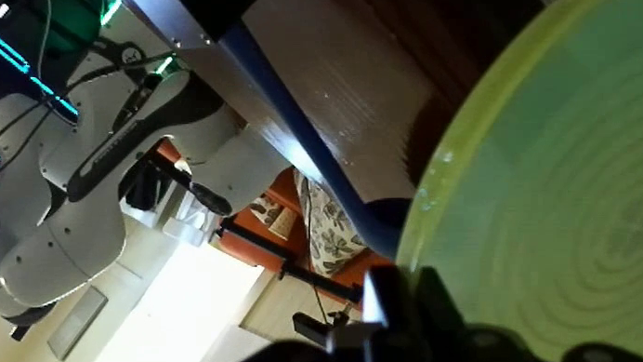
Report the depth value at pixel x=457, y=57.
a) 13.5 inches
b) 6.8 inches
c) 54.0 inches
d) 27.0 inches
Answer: a
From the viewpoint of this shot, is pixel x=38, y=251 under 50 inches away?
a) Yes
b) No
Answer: a
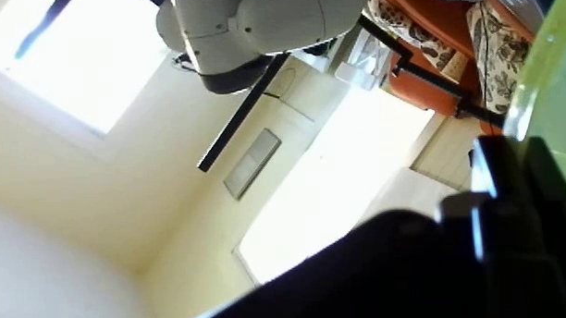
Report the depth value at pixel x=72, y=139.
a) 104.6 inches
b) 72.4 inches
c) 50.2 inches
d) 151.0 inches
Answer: d
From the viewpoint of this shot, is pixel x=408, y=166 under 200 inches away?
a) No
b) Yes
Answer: b
